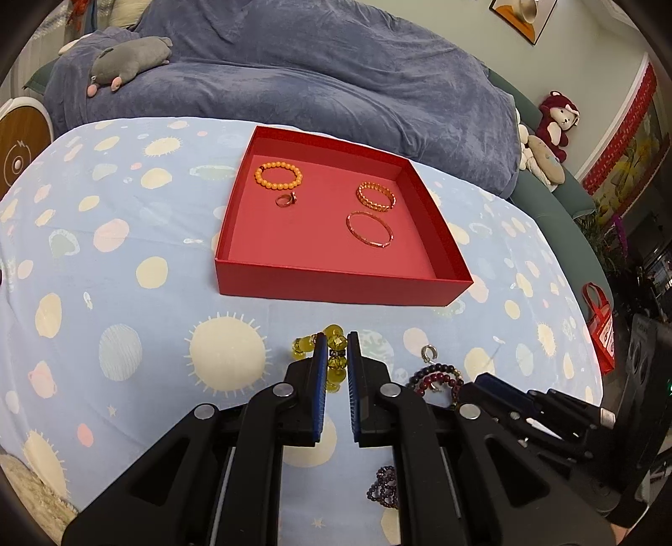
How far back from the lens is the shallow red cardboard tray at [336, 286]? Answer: 21.4 centimetres
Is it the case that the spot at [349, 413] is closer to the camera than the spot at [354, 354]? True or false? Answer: false
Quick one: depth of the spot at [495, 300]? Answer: 31.9 centimetres
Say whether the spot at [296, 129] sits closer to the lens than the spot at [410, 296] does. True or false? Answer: false
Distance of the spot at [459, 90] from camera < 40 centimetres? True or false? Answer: false
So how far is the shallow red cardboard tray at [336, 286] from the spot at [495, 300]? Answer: 25.2 centimetres
